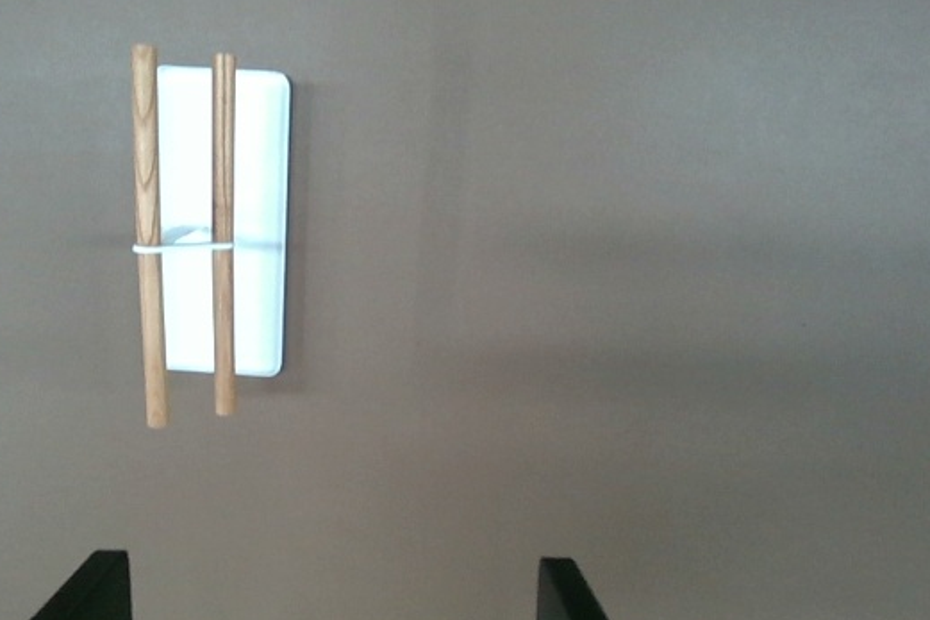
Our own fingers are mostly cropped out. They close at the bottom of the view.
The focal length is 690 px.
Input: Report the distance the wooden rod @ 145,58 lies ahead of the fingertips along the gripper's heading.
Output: around 26.0 cm
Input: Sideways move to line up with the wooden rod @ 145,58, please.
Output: left: 12.8 cm
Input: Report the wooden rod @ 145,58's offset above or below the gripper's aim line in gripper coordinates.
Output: up: 20.3 cm
